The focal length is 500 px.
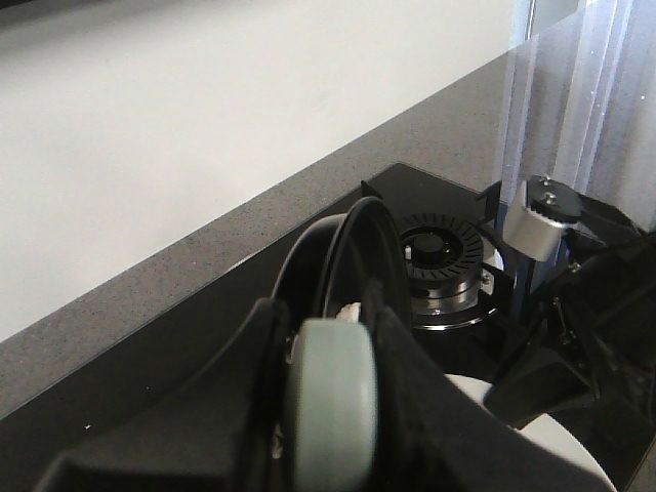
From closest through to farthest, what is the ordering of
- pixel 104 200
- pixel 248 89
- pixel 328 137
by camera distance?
pixel 104 200 → pixel 248 89 → pixel 328 137

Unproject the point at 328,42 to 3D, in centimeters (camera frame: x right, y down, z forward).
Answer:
(0.0, -24.9, 69.4)

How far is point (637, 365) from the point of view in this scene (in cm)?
26.3

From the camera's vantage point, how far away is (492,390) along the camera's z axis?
326 millimetres

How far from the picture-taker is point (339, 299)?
21.4 centimetres

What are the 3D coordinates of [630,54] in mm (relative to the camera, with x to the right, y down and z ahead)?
(589, -329, 988)

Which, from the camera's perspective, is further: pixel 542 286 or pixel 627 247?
pixel 542 286

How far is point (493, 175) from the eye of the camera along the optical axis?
0.703m

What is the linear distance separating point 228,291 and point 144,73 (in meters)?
0.247

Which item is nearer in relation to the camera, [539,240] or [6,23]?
[539,240]

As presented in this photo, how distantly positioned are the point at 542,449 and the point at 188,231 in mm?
623

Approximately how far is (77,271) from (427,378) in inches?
22.26

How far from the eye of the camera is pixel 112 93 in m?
0.510

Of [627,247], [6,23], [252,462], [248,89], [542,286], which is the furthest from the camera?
[248,89]

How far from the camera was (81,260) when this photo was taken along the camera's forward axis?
0.560 meters

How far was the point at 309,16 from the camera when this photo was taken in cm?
65.2

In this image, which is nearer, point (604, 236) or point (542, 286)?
point (604, 236)

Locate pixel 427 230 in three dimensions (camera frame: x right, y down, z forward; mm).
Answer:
(111, 8, 563)

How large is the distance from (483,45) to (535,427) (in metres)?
0.836

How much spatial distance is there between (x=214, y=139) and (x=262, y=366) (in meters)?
0.569

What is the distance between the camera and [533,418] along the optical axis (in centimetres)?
31.9

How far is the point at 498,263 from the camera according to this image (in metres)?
0.537

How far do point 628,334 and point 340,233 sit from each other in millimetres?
193
